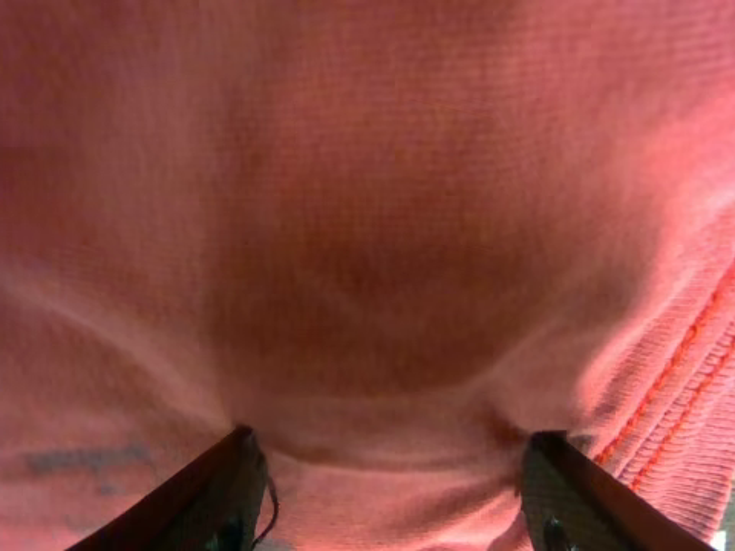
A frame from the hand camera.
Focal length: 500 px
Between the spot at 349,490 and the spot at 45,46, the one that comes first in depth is the spot at 45,46.
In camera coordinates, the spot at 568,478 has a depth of 7.2 centimetres.
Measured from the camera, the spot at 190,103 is 7.0 centimetres away.
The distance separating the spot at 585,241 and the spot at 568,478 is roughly 3.5 centimetres.
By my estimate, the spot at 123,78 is 6.9 centimetres from the camera.
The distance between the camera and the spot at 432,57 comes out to 6.3 centimetres.
